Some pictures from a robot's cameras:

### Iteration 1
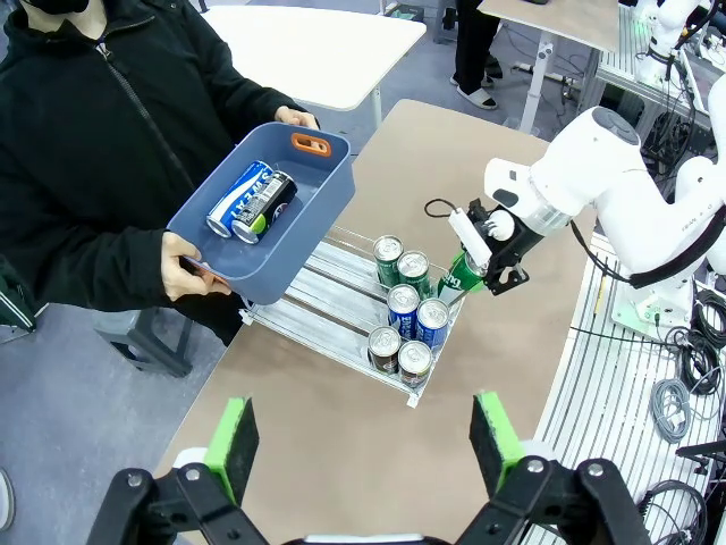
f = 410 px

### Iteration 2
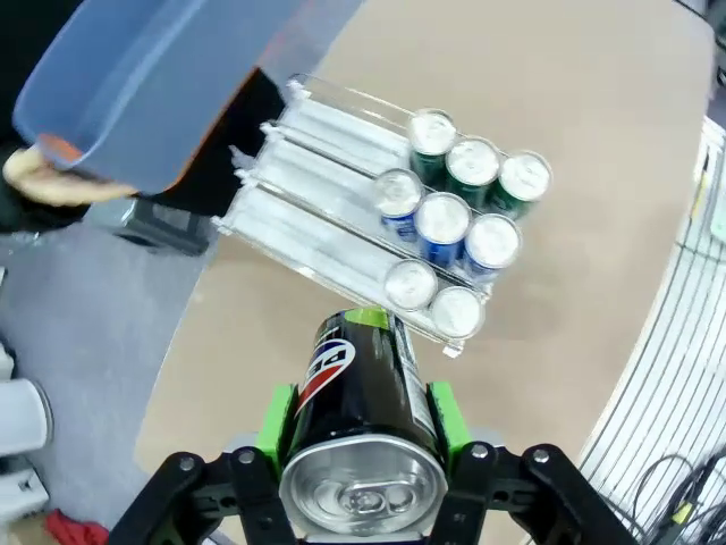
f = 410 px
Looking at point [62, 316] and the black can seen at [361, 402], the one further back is point [62, 316].
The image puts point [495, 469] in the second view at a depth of 9.7 centimetres.
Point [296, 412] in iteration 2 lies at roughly 13.2 centimetres from the camera.
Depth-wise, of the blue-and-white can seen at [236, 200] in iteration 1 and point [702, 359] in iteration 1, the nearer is the blue-and-white can seen at [236, 200] in iteration 1.
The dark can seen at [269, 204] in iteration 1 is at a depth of 59.6 centimetres.
